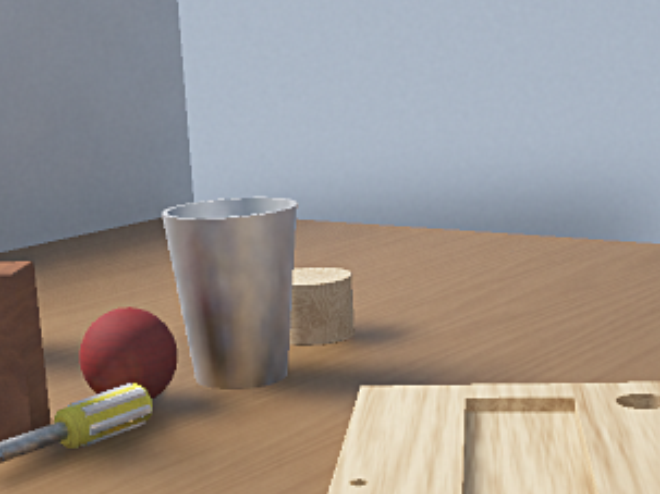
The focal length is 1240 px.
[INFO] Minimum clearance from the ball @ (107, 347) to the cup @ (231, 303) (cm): 1.6
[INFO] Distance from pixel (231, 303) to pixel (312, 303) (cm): 11.1
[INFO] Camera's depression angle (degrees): 10
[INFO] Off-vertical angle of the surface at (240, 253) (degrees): 7
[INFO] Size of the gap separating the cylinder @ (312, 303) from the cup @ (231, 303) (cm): 4.0
